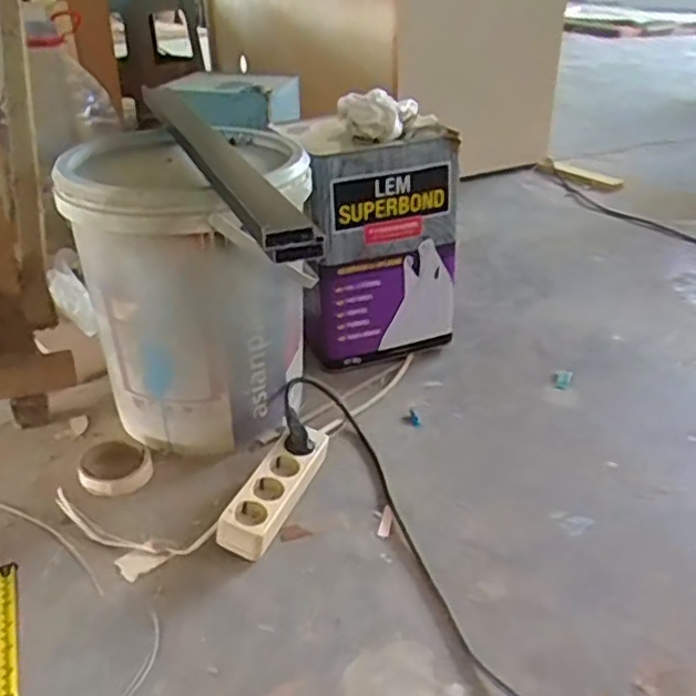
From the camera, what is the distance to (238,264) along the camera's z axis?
32.39 inches

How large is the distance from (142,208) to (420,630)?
0.52 metres

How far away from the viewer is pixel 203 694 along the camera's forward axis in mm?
652

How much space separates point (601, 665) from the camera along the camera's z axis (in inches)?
26.60

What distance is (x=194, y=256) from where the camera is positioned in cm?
79.2

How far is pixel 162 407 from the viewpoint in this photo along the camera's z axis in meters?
0.91

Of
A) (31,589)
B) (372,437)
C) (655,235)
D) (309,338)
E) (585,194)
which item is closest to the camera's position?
(31,589)

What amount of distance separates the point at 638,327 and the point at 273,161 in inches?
28.41

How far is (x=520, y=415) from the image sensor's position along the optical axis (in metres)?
1.03

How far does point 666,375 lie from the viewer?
1146 millimetres

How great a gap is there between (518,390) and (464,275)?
1.281 ft

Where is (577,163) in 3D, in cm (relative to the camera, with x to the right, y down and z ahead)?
(66.8, -53.6, 206.7)

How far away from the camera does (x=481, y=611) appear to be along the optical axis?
0.73 metres

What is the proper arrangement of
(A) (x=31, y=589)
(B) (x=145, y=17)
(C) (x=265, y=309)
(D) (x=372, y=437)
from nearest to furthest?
(A) (x=31, y=589), (C) (x=265, y=309), (D) (x=372, y=437), (B) (x=145, y=17)

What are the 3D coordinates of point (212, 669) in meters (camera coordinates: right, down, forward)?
(-0.129, 0.305, 0.674)

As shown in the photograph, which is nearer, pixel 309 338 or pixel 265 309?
pixel 265 309

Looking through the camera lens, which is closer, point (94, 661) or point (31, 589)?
point (94, 661)

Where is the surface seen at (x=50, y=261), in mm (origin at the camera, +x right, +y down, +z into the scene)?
(-557, -163, 1331)

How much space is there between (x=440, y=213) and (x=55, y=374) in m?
0.59

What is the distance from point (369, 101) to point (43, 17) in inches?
31.65

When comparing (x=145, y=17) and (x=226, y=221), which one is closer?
(x=226, y=221)

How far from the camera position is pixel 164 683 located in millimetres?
661

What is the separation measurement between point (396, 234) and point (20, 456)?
600 mm
